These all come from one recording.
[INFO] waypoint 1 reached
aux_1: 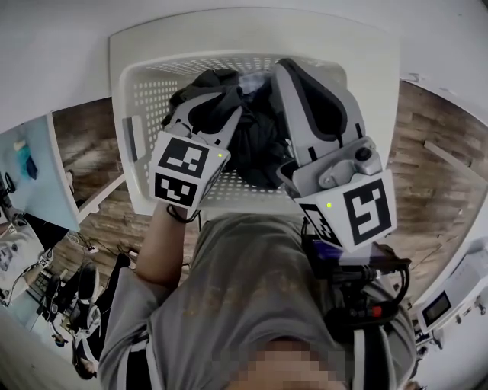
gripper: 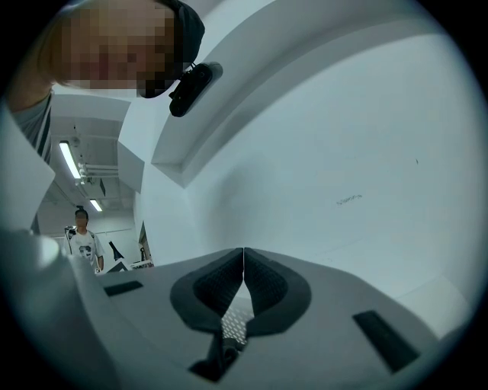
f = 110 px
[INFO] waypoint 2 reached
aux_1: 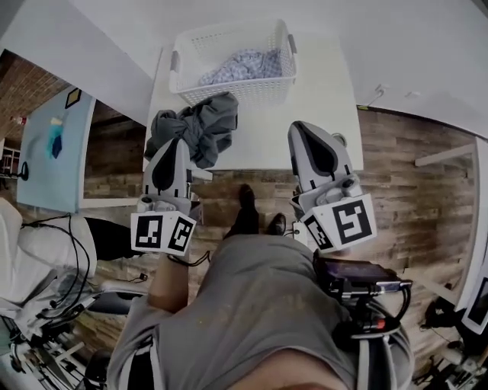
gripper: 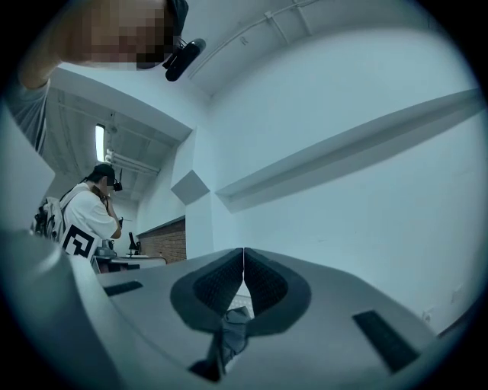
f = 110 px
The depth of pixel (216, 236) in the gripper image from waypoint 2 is 70.3 cm.
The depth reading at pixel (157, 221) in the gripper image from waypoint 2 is 163.7 cm.
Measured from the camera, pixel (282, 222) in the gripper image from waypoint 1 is 25.5 cm away.
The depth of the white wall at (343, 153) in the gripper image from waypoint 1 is 17.1 cm.
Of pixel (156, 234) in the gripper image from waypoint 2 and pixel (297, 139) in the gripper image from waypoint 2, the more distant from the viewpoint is pixel (156, 234) in the gripper image from waypoint 2.
